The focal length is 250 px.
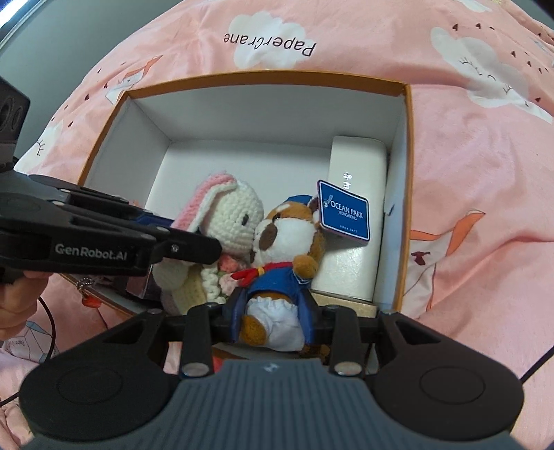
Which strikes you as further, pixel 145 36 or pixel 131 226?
pixel 145 36

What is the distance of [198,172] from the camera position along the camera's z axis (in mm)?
310

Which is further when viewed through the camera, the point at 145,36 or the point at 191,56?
the point at 145,36

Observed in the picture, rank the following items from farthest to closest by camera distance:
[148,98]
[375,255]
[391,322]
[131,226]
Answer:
[148,98]
[375,255]
[131,226]
[391,322]

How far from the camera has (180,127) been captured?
29.8 cm

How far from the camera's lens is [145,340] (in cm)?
6.5

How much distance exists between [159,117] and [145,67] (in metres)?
0.203

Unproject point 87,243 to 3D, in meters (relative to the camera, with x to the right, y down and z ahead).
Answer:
(-0.072, 0.004, 0.082)

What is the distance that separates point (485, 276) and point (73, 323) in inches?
17.41

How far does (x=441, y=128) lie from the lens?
0.239 meters

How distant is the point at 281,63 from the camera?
12.34 inches

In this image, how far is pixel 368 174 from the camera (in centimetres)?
23.0

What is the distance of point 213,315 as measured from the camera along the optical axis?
9.5cm

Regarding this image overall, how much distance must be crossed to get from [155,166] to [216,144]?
0.091 metres

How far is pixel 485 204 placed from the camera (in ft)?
0.617

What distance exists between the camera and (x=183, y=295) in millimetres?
168

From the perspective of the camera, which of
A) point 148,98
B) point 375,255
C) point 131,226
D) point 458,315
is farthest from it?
point 148,98

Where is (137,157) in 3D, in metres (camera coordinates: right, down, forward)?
(-0.170, -0.095, 0.286)

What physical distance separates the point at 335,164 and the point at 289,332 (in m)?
0.170

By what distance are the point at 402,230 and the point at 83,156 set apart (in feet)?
1.334

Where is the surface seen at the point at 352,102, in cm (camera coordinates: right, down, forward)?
(6.9, -11.3, 19.7)

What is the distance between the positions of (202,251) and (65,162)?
31.0 cm

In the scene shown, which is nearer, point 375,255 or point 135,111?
point 375,255
